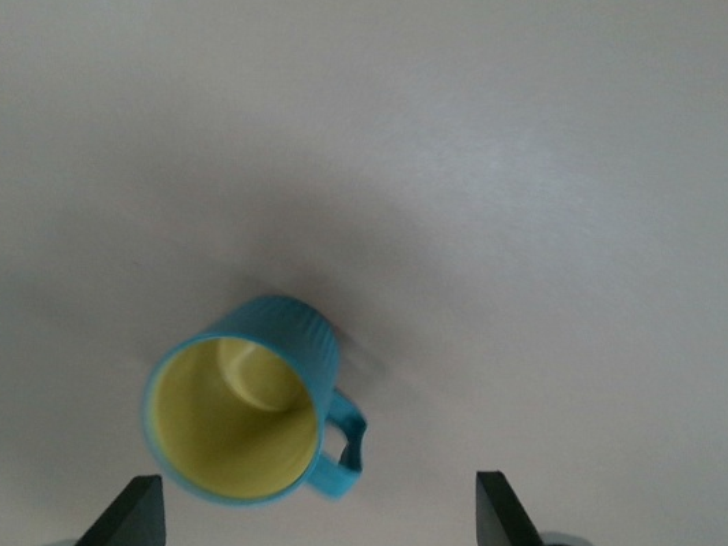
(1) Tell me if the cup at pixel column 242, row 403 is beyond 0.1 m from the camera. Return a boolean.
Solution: True
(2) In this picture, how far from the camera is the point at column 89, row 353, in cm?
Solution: 32.4
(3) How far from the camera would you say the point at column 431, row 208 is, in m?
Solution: 0.296
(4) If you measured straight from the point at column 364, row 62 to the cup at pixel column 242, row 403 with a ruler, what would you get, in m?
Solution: 0.207
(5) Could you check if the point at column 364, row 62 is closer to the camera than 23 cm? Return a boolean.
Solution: False
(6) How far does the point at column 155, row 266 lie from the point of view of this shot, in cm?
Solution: 31.2
